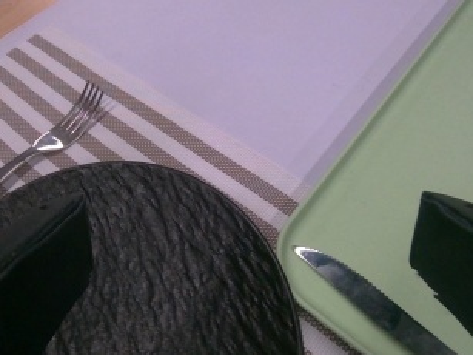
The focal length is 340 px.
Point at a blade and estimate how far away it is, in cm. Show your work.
Position in the image: (375, 304)
Endpoints: (373, 319), (390, 299)
Apparent size = sqrt((390 - 373)^2 + (319 - 299)^2) = 26 px
Physical size ≈ 1.4 cm
Depth = focal length * physical size / apparent size = 340 * 1.4 / 26 = 18.3 cm
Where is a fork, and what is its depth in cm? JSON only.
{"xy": [90, 108], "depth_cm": 26.2}
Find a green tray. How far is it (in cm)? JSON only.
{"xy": [450, 141], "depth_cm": 22.2}
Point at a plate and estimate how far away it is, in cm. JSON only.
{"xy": [185, 306], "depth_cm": 17.6}
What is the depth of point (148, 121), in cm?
25.2
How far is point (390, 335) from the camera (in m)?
0.170
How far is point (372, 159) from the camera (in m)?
0.219
